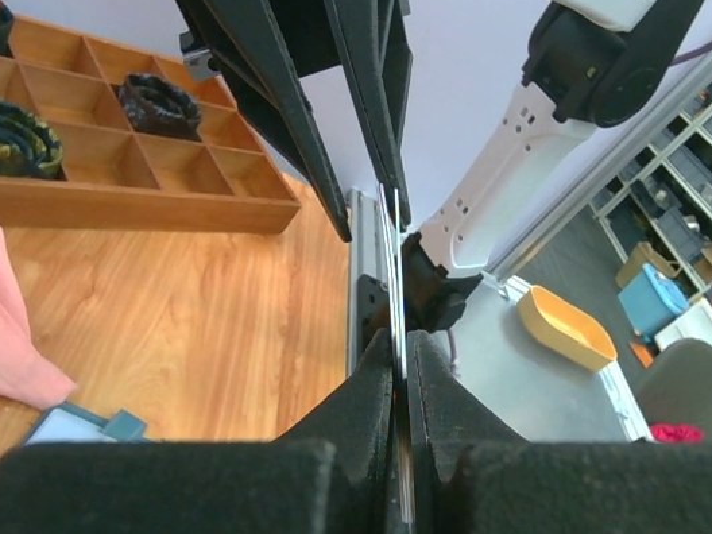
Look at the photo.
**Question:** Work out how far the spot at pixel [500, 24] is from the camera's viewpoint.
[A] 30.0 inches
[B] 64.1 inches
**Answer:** A

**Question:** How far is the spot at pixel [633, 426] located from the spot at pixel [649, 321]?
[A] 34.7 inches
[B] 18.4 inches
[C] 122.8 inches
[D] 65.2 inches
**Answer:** C

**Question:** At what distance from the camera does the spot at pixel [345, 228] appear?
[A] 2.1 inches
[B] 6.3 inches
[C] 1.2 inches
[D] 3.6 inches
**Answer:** B

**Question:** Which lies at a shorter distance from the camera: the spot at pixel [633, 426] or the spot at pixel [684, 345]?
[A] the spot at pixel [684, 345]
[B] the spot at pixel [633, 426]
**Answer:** B

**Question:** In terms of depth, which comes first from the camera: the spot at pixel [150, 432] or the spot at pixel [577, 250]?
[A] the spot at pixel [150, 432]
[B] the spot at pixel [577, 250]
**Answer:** A

